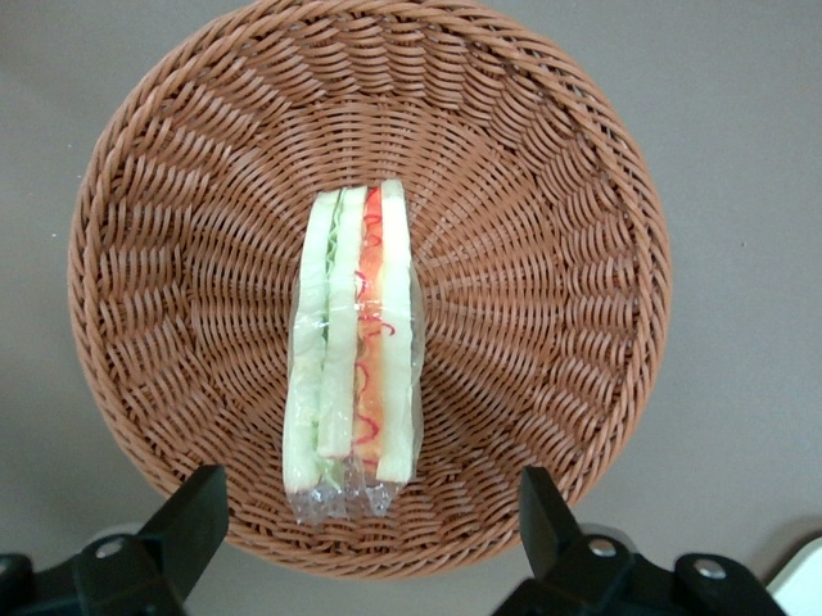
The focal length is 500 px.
the sandwich at (353, 347) L/R: Left
depth at the sandwich at (353, 347): 8 inches
